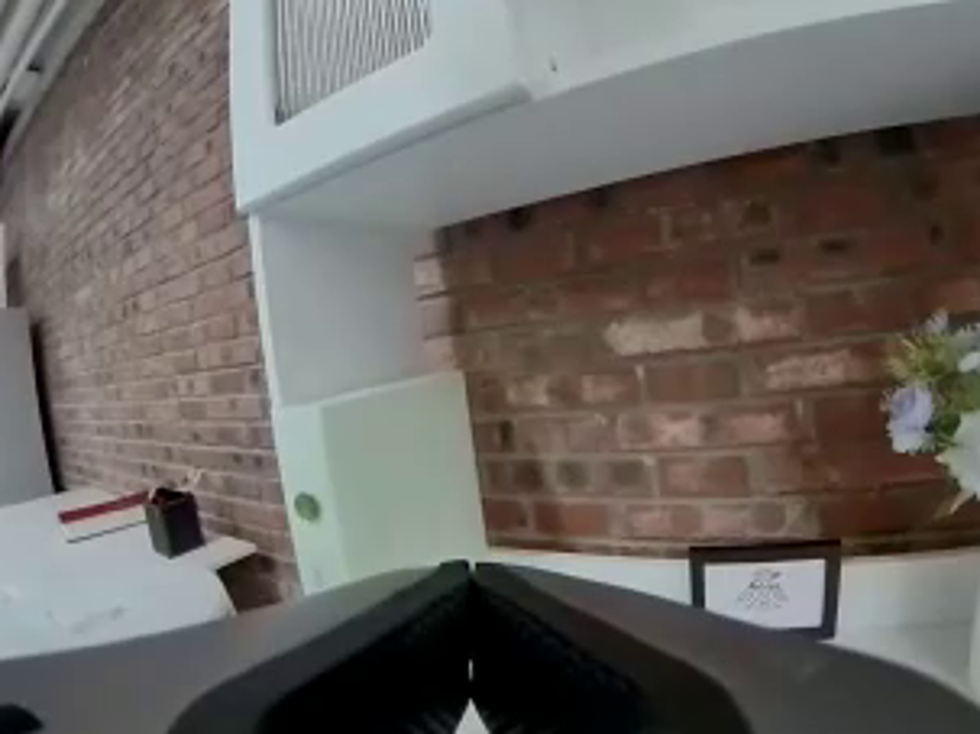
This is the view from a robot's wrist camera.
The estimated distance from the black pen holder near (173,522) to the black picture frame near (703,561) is 99 cm.
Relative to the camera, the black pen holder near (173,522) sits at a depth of 90 cm.
